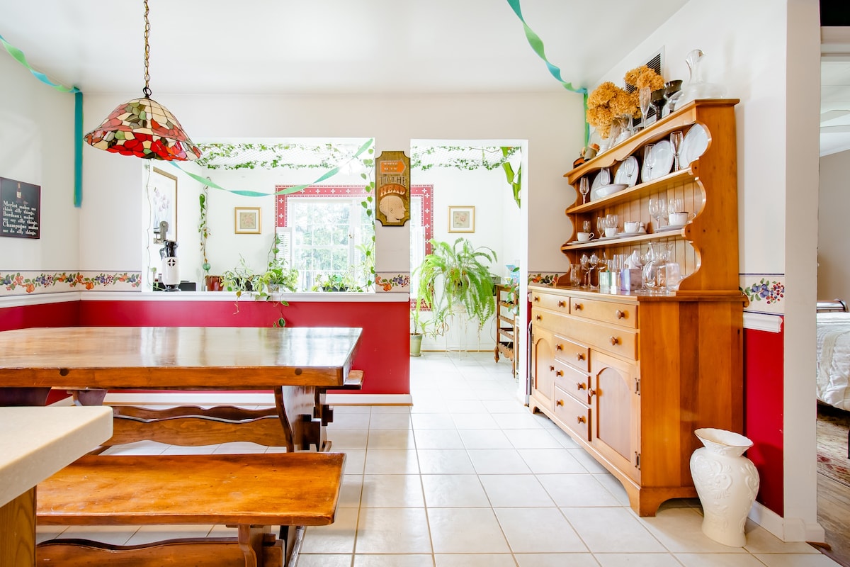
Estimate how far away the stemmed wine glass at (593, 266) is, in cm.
316.8
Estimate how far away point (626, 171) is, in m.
2.67
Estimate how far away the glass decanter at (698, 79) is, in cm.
208.6
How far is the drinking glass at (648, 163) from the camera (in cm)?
246.7
